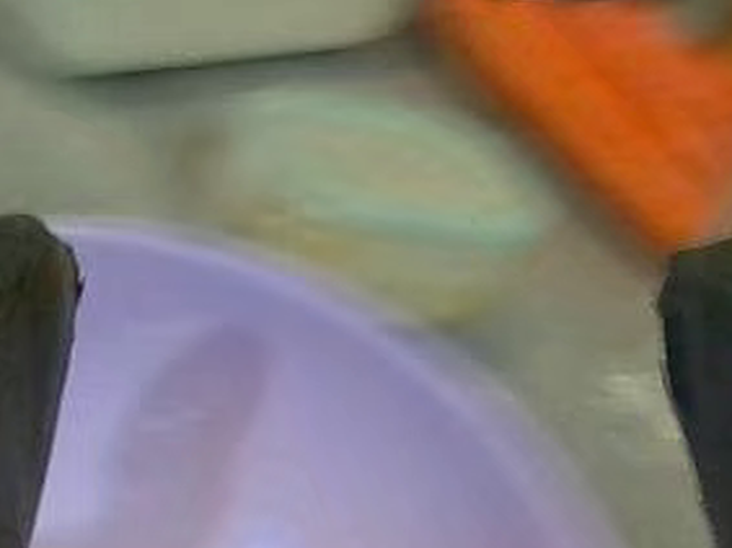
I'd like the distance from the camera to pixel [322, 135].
Close to 28.3 cm.

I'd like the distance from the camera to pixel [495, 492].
Close to 17.7 cm.

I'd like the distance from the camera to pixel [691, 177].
Close to 40.0 cm.

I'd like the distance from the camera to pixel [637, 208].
Close to 39.7 cm.

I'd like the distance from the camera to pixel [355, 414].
Close to 18.8 cm.

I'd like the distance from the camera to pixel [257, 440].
Close to 19.5 cm.

